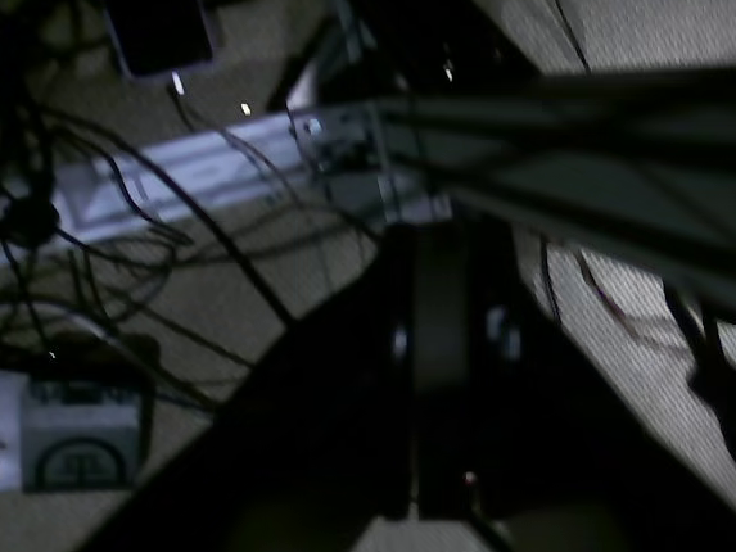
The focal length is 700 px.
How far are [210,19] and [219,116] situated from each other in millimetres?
75

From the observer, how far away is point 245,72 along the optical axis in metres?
0.584

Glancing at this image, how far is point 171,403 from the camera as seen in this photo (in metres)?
0.670

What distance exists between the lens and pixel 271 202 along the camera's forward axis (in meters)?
0.637

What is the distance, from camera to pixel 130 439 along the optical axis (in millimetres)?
631

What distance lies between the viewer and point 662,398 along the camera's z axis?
0.777 metres

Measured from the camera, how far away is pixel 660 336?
2.471 ft

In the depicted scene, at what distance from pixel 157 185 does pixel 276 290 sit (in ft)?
0.496

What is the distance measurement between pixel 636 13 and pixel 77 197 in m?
0.498

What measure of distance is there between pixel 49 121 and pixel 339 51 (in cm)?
22.8

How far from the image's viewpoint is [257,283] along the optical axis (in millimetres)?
656

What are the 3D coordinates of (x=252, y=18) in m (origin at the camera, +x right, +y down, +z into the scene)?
(-0.091, -0.206, 0.572)

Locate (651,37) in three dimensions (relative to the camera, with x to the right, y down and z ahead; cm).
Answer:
(26.2, -21.9, 62.1)

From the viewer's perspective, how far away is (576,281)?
716 millimetres

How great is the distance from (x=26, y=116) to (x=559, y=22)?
0.437 meters

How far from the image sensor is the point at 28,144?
0.532 meters

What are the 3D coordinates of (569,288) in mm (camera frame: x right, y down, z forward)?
(212, 13, 716)

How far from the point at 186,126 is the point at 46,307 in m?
0.195
